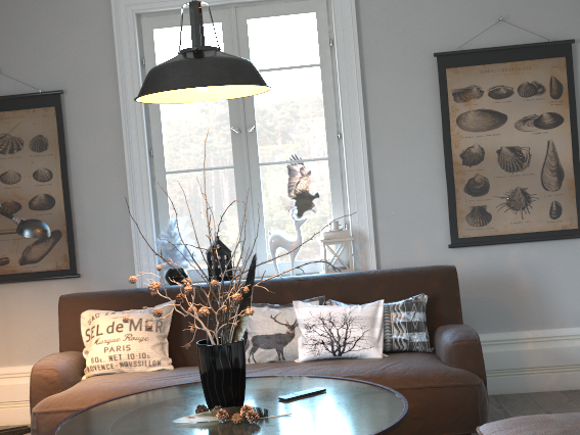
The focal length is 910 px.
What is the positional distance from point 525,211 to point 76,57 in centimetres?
280

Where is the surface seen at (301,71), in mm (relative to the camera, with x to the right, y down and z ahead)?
(65, -867, 5415)

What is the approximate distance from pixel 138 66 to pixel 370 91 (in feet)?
4.55

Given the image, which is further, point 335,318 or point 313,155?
point 313,155

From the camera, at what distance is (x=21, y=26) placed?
5.41m

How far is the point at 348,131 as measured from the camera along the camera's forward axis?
17.6 ft

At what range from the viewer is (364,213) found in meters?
5.37

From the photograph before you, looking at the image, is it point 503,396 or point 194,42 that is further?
point 503,396

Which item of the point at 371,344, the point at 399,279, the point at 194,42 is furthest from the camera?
the point at 399,279

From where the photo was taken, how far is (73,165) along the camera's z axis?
5428mm

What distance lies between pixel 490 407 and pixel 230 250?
169 cm

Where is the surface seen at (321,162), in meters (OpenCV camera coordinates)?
(0.19, -0.33, 5.43)

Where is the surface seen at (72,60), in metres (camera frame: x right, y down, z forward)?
(-1.31, -0.95, 5.41)

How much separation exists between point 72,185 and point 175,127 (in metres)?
0.72

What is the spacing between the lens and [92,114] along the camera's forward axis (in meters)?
5.41

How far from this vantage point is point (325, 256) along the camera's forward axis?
5.22 meters

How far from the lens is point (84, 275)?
5449mm

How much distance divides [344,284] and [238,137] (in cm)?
120

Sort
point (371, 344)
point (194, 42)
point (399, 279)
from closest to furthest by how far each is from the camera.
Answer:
point (194, 42)
point (371, 344)
point (399, 279)

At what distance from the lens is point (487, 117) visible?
17.4 ft

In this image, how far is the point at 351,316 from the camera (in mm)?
4499

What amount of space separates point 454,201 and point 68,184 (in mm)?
2293

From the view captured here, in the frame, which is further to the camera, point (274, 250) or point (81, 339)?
point (274, 250)
